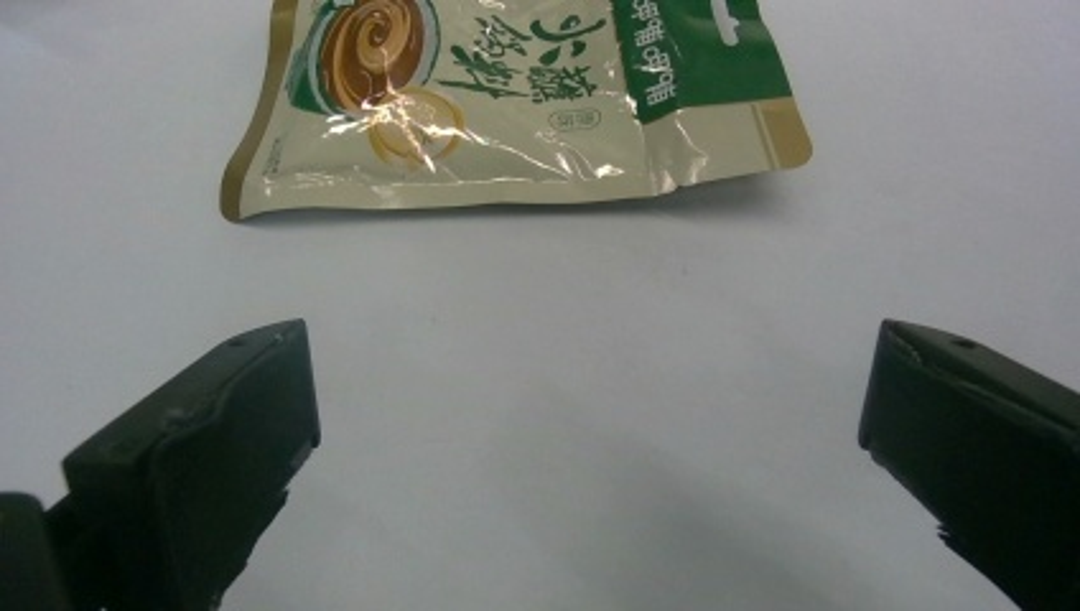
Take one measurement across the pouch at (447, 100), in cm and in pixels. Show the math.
Real size ≈ 17.5 cm
Edge pixels: (255, 110), (787, 83)
Apparent size = √((787 - 255)² + (110 - 83)²) = 533 px
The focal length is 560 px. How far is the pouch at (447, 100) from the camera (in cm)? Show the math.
Depth = focal length × real size / apparent size = 560 × 17.5 / 533 = 18.4 cm
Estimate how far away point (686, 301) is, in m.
0.16
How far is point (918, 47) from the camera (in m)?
0.22
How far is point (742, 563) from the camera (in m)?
0.13
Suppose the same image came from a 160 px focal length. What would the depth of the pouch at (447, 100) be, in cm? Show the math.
Depth = focal length × real size / apparent size = 160 × 17.5 / 533 = 5.3 cm
